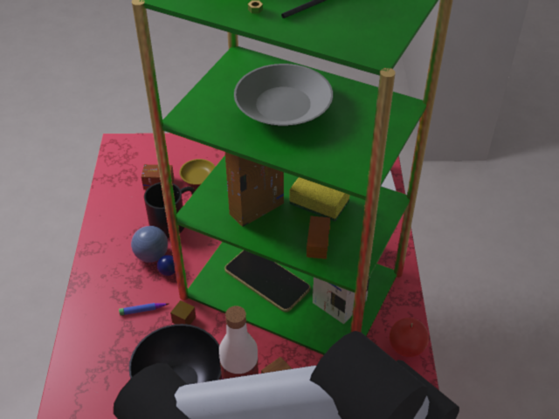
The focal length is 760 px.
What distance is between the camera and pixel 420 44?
2630 millimetres

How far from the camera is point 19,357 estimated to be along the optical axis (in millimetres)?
2065

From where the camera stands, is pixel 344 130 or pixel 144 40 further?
pixel 344 130

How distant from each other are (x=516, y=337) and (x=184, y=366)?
114.5 cm

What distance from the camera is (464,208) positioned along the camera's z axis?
244.7cm

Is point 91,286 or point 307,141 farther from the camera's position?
point 91,286

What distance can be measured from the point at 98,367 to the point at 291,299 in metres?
0.364

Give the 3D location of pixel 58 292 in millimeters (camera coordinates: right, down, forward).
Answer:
(-646, 244, 2216)

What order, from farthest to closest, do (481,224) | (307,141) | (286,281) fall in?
(481,224)
(286,281)
(307,141)

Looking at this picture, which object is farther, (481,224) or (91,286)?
(481,224)

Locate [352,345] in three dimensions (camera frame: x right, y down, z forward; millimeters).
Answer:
(82, 153, 855)

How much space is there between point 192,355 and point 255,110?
0.461m

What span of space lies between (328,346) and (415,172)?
1.132 ft

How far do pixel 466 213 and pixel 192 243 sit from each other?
3.944 feet

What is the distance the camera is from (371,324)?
1.371m

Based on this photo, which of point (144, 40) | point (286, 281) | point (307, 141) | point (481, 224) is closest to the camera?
point (144, 40)

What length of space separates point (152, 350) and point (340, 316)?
0.338 metres

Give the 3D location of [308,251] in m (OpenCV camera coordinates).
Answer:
(0.046, 0.067, 1.202)

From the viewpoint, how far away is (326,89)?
1144 mm

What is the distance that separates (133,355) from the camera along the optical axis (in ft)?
4.163

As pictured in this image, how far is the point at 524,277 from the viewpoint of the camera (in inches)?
88.67

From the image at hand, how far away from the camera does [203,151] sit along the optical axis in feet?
5.590

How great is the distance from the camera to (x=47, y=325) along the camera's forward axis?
213.8 cm
